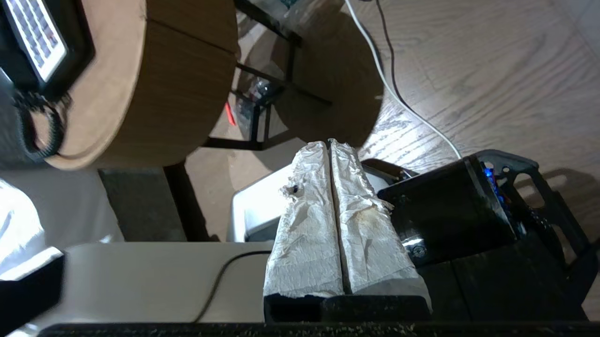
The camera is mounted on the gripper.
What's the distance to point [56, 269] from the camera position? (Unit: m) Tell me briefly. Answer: The depth of point [56, 269] is 0.25 metres.
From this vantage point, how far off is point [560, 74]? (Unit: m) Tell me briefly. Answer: The picture puts point [560, 74] at a depth of 0.64 metres.
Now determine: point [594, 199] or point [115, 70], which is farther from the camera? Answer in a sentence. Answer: Checking point [594, 199] against point [115, 70], the farther from the camera turns out to be point [594, 199].
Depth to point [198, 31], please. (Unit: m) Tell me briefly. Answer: Point [198, 31] is at a depth of 0.41 metres.
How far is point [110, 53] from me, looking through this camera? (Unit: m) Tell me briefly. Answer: The scene depth at point [110, 53] is 0.38 metres.
